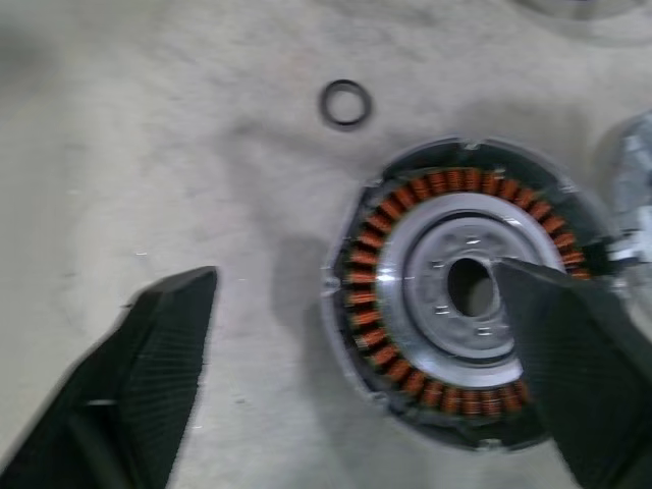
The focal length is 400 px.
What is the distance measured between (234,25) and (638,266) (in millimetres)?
180

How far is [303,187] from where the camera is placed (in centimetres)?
14.8

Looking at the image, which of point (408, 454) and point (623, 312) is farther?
point (408, 454)

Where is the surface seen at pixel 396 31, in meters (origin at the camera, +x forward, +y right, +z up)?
(0.166, 0.032, 0.089)

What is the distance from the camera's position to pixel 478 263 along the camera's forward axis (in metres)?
0.139

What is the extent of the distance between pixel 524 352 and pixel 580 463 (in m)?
0.023

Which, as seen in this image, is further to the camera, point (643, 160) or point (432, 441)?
point (643, 160)

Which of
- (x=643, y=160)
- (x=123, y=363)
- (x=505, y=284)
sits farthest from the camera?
(x=643, y=160)

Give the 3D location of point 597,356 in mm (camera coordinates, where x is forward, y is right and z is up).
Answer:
(64, 45, -18)

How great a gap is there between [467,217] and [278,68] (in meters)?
0.094

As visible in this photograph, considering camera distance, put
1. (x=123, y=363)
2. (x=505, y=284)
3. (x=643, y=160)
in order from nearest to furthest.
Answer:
(x=123, y=363), (x=505, y=284), (x=643, y=160)

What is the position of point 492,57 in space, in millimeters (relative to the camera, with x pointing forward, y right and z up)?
(165, 71, 77)

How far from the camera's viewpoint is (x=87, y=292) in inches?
5.44

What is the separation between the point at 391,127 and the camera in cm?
15.5

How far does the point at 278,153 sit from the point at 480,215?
0.251ft

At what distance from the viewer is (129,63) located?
0.157 m

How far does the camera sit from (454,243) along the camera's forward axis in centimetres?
13.8

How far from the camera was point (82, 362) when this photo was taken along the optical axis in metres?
0.062

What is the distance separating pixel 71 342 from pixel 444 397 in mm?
127

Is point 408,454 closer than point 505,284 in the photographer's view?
No

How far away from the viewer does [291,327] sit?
5.35 inches

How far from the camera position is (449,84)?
16.1cm

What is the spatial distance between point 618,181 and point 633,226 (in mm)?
19
